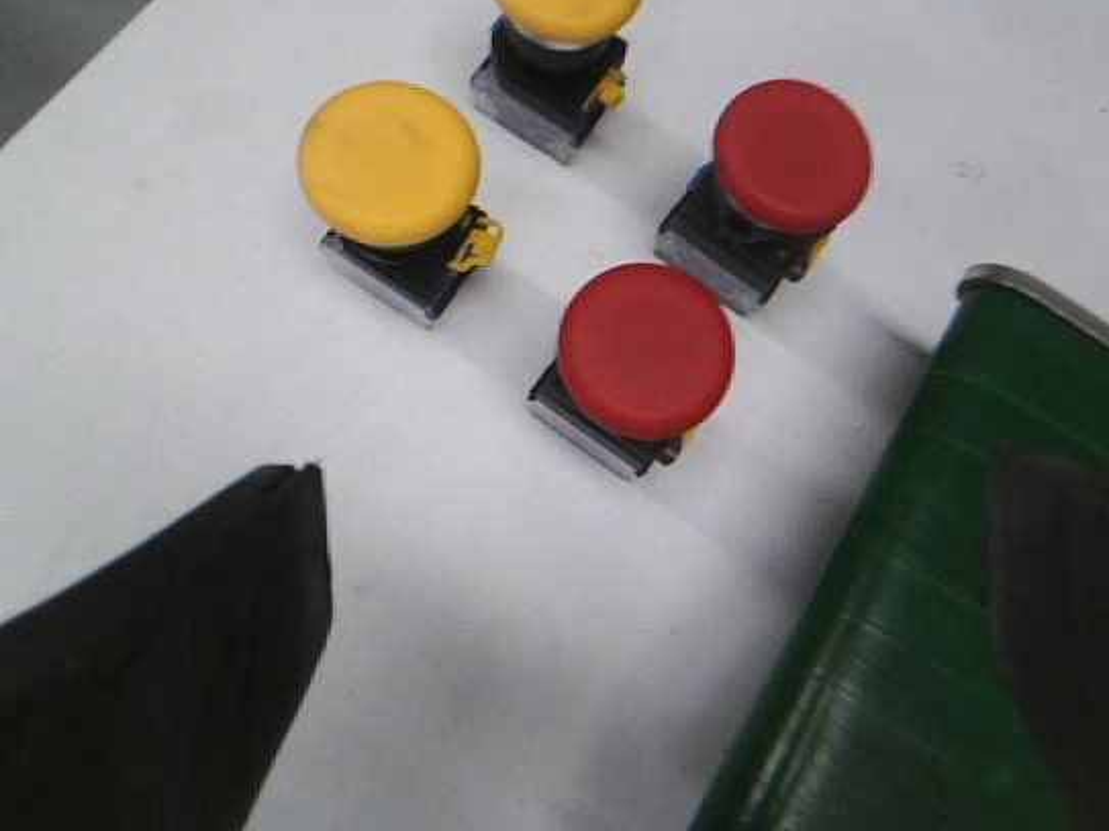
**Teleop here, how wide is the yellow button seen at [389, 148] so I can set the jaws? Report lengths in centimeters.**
3.7

